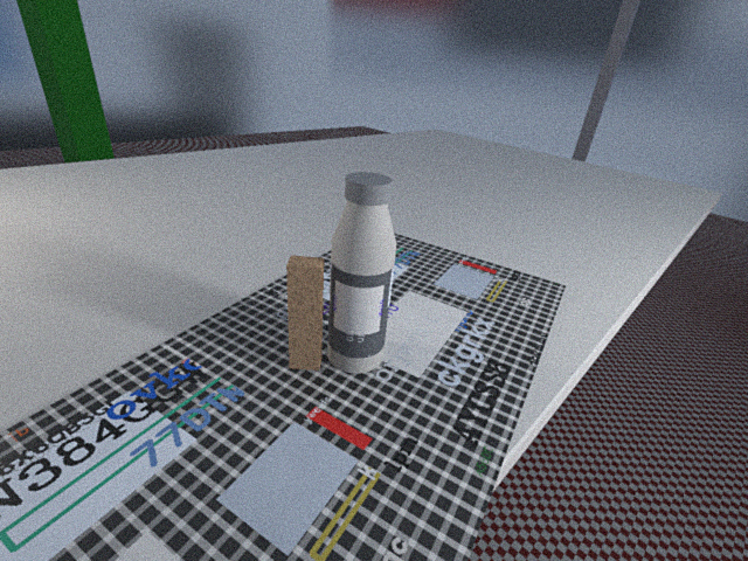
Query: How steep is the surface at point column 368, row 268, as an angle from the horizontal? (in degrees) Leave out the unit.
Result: 90
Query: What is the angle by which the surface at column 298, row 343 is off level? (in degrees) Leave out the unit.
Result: 90
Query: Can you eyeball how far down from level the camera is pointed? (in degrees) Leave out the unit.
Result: 30
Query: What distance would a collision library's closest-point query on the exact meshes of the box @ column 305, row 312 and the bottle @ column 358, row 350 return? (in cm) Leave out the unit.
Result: 0.5
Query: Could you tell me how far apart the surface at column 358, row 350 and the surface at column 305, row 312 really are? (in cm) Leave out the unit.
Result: 4.9
